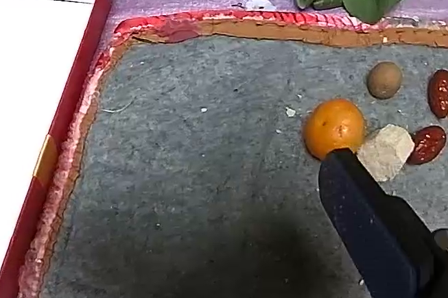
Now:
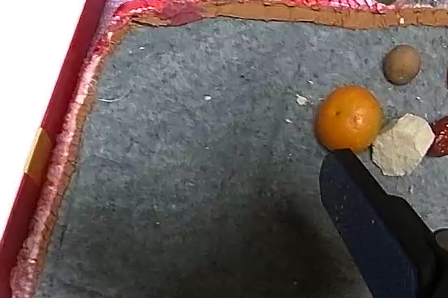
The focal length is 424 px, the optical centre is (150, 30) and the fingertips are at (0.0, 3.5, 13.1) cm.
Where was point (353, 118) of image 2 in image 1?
[339, 128]
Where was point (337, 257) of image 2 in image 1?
[324, 256]
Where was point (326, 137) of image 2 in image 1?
[314, 146]
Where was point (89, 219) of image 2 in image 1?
[93, 221]
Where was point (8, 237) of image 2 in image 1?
[17, 238]
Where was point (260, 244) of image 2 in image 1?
[254, 244]
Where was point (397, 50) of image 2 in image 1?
[380, 67]
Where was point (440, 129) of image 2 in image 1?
[420, 139]
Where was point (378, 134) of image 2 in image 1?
[361, 143]
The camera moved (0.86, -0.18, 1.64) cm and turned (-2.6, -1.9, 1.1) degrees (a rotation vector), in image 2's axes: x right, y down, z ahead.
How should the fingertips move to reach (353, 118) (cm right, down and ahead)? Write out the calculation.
In image 1: (339, 128)
Lens distortion: too large to triangulate
Depth ≈ 17.5 cm
Right of the camera ≈ 9.3 cm
Down from the camera ≈ 4.0 cm
Offset = (right, down, depth) − fingertips = (9.3, 4.0, 17.5) − (0.0, 3.5, 13.1) = (9.3, 0.5, 4.4) cm
Between the fingers? no
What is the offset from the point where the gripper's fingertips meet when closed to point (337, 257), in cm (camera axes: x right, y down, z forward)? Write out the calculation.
In image 1: (324, 256)
Lens distortion: large, but it has little effect on this depth
Without the rotation = (324, 256) rotated by (2.6, 1.9, -1.1) degrees = (341, 231)
Parallax in y = 231 − 257 = -26 px
Pixels from centre = 231 − 30 = 201 px
Depth = (focal length × move down − pixels from centre × move ahead) / parallax = (424 × (-0.18) − 201 × 1.64) / (-26) = (-76.32 − 329.64) / (-26) = -405.96 / (-26) = 15.6 cm
Right of the camera ≈ 8.3 cm
Down from the camera ≈ 10.1 cm
Offset = (right, down, depth) − fingertips = (8.3, 10.1, 15.6) − (0.0, 3.5, 13.1) = (8.3, 6.6, 2.5) cm
Between the fingers? no
